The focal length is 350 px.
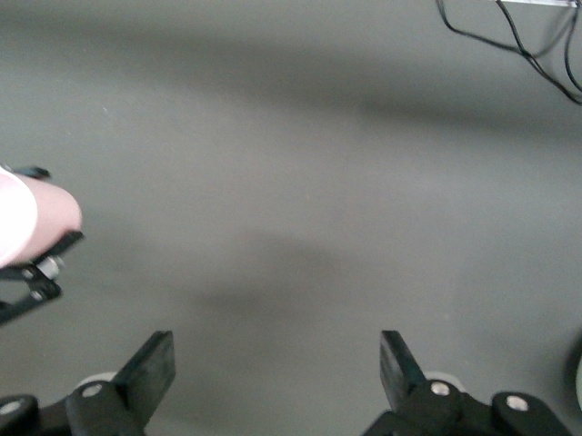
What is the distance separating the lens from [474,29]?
1.761 feet

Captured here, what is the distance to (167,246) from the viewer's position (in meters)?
0.631

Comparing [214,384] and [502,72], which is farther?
[214,384]

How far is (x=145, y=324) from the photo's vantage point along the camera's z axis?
0.650m

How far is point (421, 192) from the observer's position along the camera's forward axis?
1.870 feet

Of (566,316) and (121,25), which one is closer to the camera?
(566,316)

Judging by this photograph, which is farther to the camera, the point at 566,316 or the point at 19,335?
the point at 19,335

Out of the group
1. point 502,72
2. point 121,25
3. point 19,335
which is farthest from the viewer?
point 19,335

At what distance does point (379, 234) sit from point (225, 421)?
0.450m

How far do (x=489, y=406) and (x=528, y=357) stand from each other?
60.4 centimetres

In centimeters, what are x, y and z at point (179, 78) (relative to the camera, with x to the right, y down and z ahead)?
(-19.4, -24.1, 59.8)

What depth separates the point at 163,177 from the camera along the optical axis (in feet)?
2.032

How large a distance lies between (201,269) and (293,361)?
23.1 centimetres

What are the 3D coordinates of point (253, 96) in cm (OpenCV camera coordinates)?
(-6.7, -20.5, 58.6)

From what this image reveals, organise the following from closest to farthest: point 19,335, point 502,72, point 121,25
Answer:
1. point 502,72
2. point 121,25
3. point 19,335

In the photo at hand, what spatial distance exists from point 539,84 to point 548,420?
0.601 metres

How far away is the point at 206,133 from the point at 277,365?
0.427 meters

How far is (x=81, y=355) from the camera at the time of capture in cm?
67.5

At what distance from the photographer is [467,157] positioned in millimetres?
556

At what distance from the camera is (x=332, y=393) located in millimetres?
623

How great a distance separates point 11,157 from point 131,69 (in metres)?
0.288

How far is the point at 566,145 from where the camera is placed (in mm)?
539

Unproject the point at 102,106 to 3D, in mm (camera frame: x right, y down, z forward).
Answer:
(-339, -200, 619)
